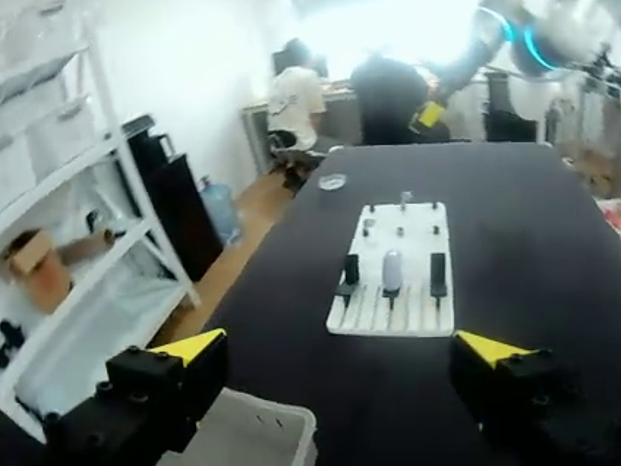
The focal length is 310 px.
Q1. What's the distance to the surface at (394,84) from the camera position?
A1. 1.58 m

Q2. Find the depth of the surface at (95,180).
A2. 1.43 m

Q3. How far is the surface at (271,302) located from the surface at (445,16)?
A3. 2.81 m

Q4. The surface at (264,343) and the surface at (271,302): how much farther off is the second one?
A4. 0.06 m

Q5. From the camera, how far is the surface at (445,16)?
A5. 2.02 m

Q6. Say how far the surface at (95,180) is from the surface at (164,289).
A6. 0.74 m

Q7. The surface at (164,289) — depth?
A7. 1.55 m

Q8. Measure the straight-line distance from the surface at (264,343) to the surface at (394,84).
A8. 1.65 m

